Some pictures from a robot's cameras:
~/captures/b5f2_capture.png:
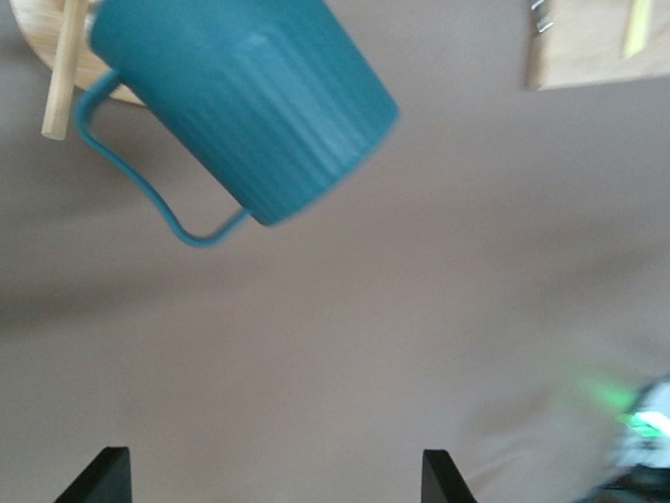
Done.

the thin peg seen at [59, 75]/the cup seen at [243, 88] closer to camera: cup
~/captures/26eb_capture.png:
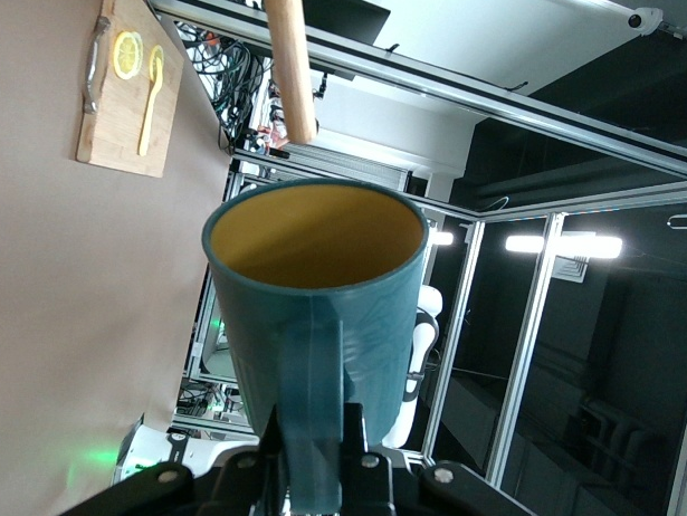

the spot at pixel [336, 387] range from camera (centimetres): 12.6
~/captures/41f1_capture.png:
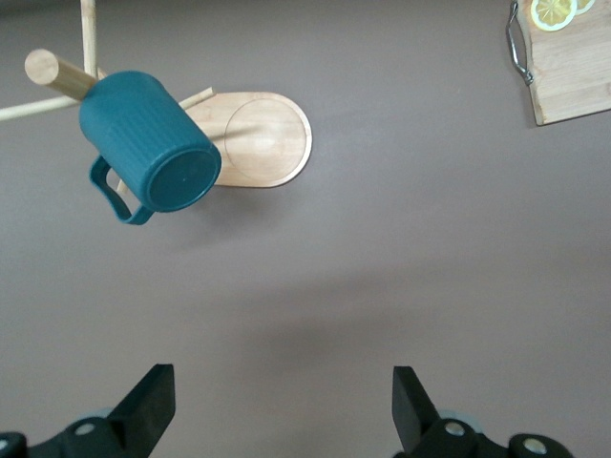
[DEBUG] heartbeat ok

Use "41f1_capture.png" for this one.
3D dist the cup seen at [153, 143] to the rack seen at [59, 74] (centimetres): 8.2
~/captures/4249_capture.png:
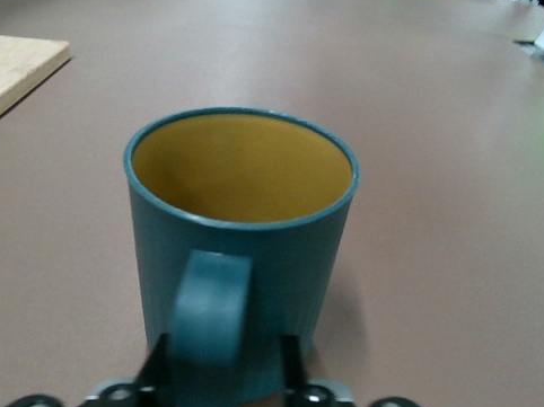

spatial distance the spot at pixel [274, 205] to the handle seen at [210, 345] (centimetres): 8.7
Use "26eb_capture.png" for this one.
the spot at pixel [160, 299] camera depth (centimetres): 114.9
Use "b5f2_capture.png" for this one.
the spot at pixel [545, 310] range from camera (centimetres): 78.3
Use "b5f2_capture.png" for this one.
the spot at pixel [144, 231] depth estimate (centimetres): 42.2
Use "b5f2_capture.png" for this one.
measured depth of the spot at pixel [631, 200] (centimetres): 80.8
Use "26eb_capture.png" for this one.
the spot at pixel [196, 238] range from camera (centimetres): 144.7
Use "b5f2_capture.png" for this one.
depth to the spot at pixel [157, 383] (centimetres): 47.2
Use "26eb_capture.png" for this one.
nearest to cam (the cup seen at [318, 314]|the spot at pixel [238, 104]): cup seen at [318, 314]
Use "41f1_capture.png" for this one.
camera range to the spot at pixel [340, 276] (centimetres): 55.3
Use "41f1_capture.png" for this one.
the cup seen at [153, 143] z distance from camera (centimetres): 27.3
